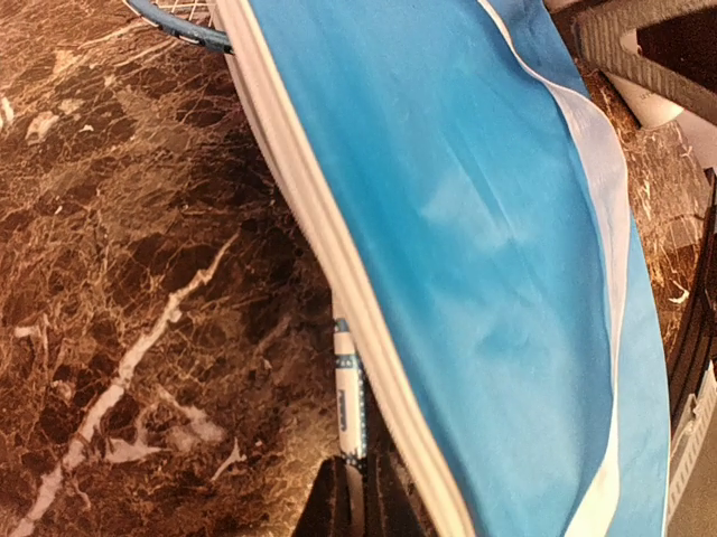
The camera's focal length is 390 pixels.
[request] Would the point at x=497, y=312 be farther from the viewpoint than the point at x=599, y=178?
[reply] No.
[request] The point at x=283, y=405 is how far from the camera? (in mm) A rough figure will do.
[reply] 128
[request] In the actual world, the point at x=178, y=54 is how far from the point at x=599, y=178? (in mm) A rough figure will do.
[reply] 200
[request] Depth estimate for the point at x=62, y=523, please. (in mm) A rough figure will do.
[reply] 89
